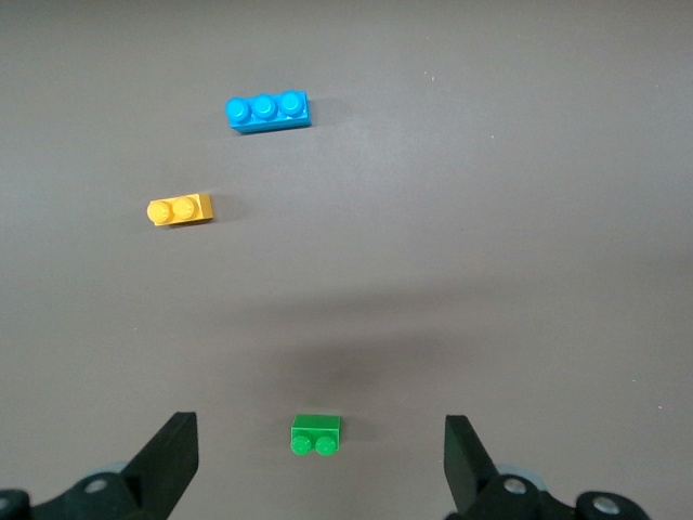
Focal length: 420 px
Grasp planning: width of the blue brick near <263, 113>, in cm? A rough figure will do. 4 cm
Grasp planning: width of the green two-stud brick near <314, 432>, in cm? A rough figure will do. 6 cm
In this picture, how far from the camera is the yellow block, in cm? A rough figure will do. 50 cm
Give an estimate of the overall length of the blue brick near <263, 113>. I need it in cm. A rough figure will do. 9 cm
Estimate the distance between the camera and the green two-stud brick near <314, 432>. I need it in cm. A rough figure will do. 54 cm
